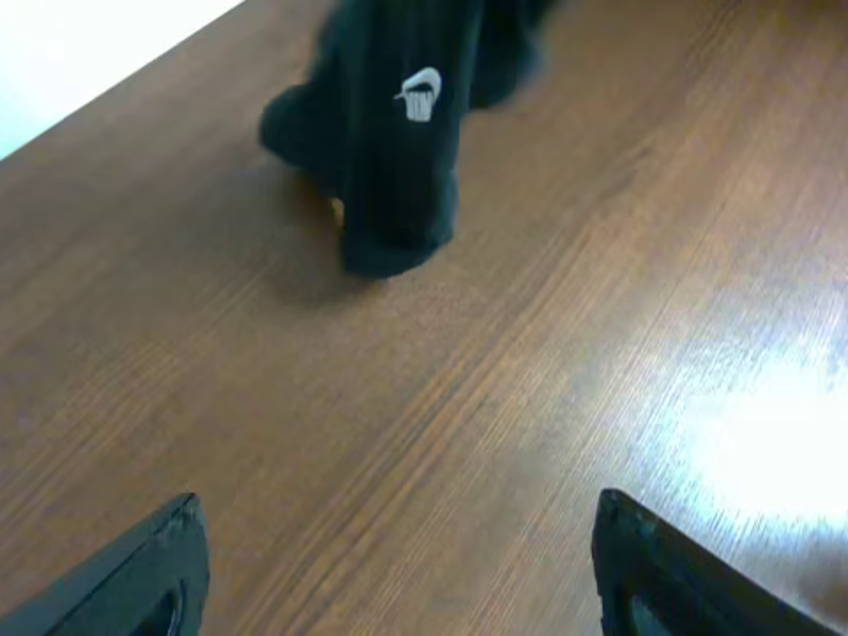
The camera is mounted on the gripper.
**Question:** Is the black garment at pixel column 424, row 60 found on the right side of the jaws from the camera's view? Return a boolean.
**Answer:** True

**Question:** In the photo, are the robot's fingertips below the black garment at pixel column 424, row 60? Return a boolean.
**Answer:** True

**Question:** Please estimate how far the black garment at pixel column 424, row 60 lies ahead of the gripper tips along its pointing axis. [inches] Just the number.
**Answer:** 9.8

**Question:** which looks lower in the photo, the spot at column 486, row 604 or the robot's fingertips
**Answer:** The spot at column 486, row 604

